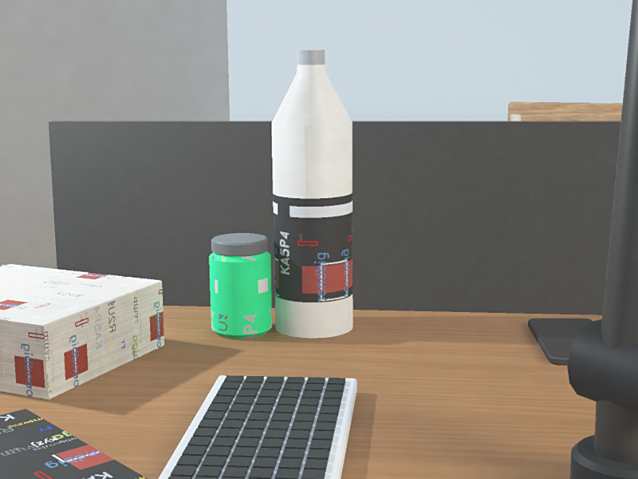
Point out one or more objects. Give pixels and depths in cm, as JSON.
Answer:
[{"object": "keyboard", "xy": [268, 429], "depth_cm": 84.2}, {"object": "jar", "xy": [240, 286], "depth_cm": 113.7}]

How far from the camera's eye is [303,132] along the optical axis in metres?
1.11

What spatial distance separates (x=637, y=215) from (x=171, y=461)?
381 mm

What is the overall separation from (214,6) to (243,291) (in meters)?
4.88

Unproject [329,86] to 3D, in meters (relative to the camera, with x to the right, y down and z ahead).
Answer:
(0.012, -0.165, 1.135)

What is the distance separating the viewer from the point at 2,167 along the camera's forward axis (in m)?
4.16

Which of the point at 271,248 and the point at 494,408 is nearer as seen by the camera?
the point at 494,408

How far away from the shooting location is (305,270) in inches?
44.96

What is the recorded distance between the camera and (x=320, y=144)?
111.6 centimetres

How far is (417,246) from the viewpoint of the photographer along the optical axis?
1586 mm

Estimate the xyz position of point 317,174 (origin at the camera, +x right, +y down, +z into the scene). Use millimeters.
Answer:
(-2, -69, 1122)

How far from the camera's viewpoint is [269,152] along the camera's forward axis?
1586 millimetres

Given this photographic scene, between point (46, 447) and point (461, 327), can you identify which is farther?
point (461, 327)

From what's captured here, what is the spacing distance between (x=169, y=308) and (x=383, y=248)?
422 mm

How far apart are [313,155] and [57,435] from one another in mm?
423

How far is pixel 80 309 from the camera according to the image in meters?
1.00

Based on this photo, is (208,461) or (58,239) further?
(58,239)

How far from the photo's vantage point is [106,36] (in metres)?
4.80
